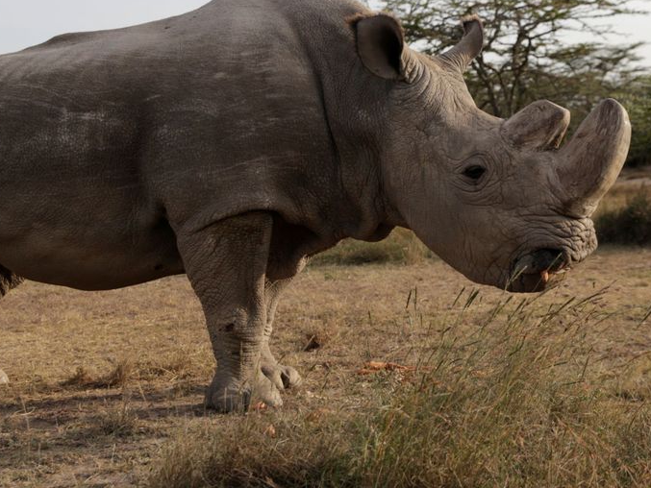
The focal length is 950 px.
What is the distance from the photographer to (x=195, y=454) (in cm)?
335

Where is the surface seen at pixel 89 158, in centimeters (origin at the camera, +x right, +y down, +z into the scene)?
(-117, -42, 470)

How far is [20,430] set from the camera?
14.8 ft

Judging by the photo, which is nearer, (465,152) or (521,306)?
(521,306)

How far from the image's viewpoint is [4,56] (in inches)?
212

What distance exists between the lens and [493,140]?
14.3 ft

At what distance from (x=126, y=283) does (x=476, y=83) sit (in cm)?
1818

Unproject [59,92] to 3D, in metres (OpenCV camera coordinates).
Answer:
(-1.36, -0.77, 4.82)

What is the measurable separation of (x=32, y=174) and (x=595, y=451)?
10.0ft

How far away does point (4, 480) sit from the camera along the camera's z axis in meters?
3.77

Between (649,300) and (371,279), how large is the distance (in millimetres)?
3234

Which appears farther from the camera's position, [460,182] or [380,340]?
[380,340]

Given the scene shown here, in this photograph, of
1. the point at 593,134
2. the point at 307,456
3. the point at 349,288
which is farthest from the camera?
the point at 349,288

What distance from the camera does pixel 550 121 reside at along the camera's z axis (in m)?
4.30

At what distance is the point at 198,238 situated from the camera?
14.9 feet

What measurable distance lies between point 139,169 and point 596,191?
217 cm

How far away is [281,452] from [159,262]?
1855mm

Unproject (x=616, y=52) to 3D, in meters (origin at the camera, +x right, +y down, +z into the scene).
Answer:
(7.32, -4.82, 24.14)

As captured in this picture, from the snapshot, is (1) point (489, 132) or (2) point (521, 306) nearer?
(2) point (521, 306)

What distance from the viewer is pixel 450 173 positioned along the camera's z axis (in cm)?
440

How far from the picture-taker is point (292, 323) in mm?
7583

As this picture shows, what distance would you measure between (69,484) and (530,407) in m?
1.77

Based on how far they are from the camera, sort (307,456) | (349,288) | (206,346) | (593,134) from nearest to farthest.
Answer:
(307,456) → (593,134) → (206,346) → (349,288)
